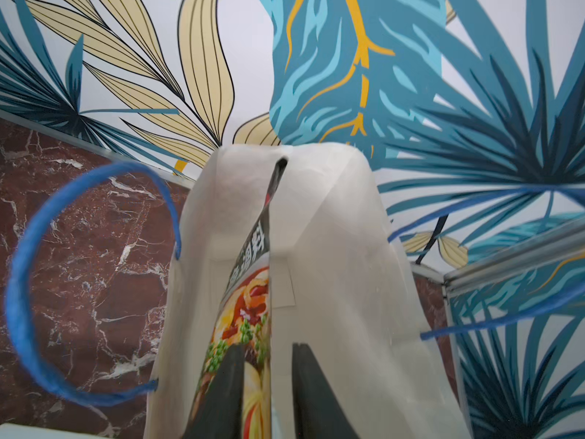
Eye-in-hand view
From the viewpoint of this photo, pixel 300,423 is 2.6 inches away.
From the viewpoint of this photo, pixel 195,76 is 14.0 inches away.
From the viewpoint of this photo, pixel 151,194 is 18.3 inches away.
